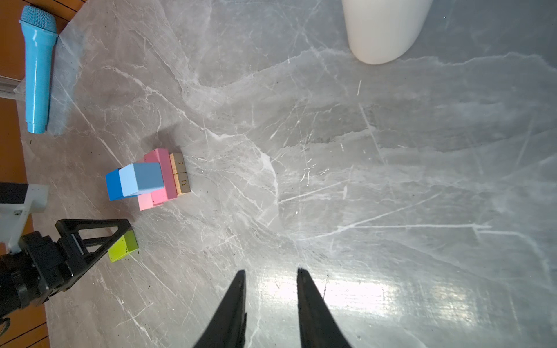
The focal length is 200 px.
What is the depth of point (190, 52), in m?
0.245
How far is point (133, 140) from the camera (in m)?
0.305
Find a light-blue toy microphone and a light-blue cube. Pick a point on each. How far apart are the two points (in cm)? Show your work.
Light-blue toy microphone: pixel (41, 41), depth ≈ 38.2 cm
Light-blue cube: pixel (140, 175), depth ≈ 21.1 cm
Gap in the image plane ≈ 39.2 cm
Depth gap = 38.2 - 21.1 = 17.1 cm
Total distance = √(gap in the image plane² + depth gap²) = √(39.2² + 17.1²) = 42.8 cm
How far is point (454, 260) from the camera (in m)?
0.141
